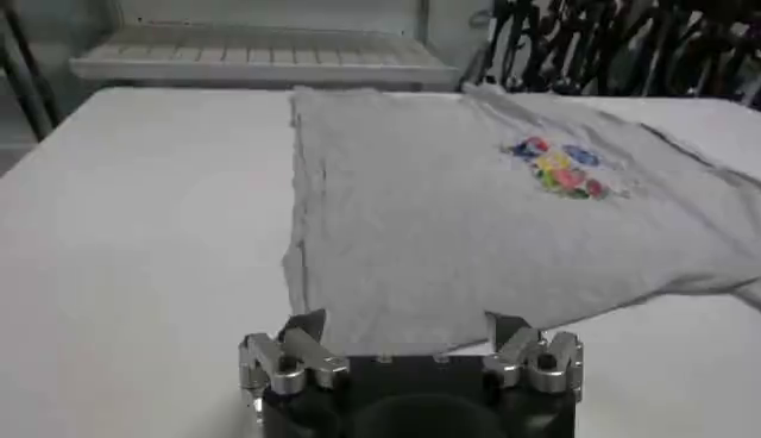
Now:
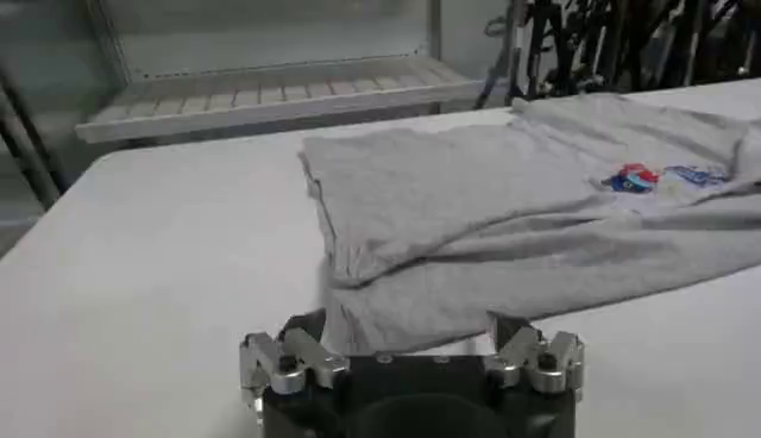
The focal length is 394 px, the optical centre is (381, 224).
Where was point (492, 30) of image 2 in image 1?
[476, 21]
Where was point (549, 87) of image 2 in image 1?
[520, 82]
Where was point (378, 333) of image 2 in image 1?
[313, 239]
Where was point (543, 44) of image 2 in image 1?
[519, 42]
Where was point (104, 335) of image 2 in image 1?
[111, 219]
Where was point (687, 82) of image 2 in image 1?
[644, 94]
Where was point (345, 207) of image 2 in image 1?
[306, 155]
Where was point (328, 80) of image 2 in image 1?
[315, 48]
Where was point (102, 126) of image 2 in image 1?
[96, 63]
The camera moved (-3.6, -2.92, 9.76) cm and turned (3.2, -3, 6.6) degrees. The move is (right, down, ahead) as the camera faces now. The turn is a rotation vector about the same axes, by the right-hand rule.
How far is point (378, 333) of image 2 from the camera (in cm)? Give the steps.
Same point in image 1: (313, 239)
Lens distortion: small
Corrected for the turn = (313, 239) rotated by (-3.2, 3, -6.6) degrees = (337, 267)
Shift in y = 267 - 333 = -66 px
Pixels from centre = 267 - 224 = 43 px
Depth = (focal length · move down - pixels from centre · move ahead) / shift = (394 · (-2.92) - 43 · 9.76) / (-66) = (-1150.48 - 419.68) / (-66) = -1570.16 / (-66) = 23.8 cm
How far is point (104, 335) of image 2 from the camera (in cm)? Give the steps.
Same point in image 1: (111, 219)
Lens distortion: small
Corrected for the turn = (111, 219) rotated by (-3.2, 3, -6.6) degrees = (142, 270)
Shift in y = 270 - 335 = -65 px
Pixels from centre = 270 - 224 = 46 px
Depth = (focal length · move down - pixels from centre · move ahead) / shift = (394 · (-2.92) - 46 · 9.76) / (-65) = (-1150.48 - 448.96) / (-65) = -1599.44 / (-65) = 24.6 cm
